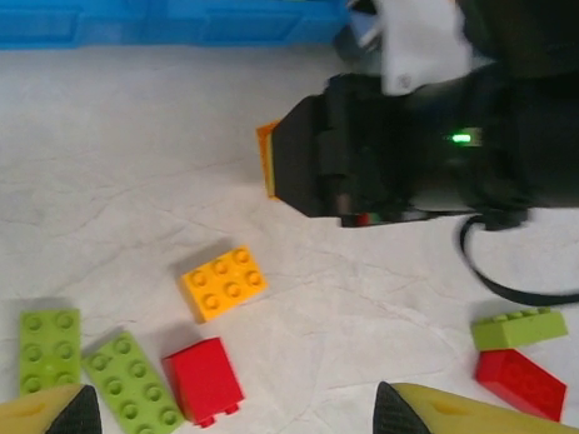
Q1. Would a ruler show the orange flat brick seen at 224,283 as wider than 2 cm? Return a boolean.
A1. True

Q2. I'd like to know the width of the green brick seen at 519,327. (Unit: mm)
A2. 26 mm.

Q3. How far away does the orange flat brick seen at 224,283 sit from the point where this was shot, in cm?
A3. 31 cm.

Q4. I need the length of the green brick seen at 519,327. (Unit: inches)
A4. 3 in.

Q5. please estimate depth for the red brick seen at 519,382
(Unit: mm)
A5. 358 mm.

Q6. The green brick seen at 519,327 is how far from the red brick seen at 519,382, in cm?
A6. 4 cm.

